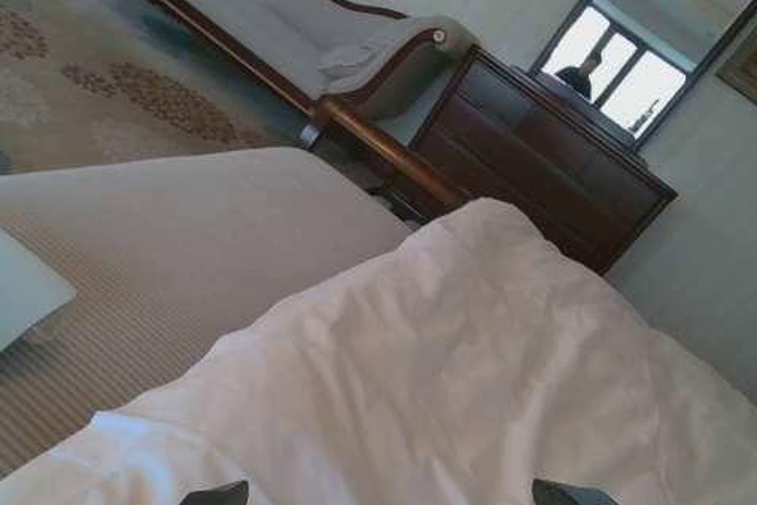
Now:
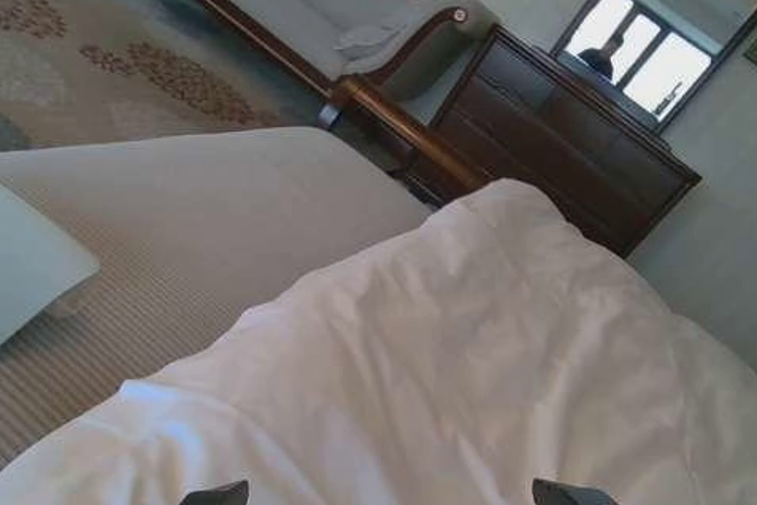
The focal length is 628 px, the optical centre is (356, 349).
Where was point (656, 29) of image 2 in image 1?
[632, 48]
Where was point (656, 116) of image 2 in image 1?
[632, 134]
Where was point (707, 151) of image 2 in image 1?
[682, 167]
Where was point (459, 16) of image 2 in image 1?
[438, 37]
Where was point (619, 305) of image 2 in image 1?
[596, 322]
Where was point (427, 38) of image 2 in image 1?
[407, 58]
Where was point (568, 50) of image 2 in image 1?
[546, 68]
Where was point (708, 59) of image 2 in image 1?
[683, 77]
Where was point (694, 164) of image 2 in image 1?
[670, 180]
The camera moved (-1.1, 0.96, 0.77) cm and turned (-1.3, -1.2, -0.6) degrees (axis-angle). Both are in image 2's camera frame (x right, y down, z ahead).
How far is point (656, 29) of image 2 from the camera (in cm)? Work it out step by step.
Same point in image 1: (632, 48)
Lens distortion: small
Without the rotation = (632, 48) rotated by (1.3, 1.2, 0.6) degrees = (654, 30)
Shift in x = 654 − 656 = -2 px, too small to triangulate
Depth by eye ≈ 285.6 cm
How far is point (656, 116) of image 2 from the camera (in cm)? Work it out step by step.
Same point in image 1: (632, 134)
Lens distortion: small
Without the rotation = (632, 134) rotated by (1.3, 1.2, 0.6) degrees = (653, 119)
Shift in x = 653 − 656 = -3 px, too small to triangulate
Depth by eye ≈ 297.1 cm
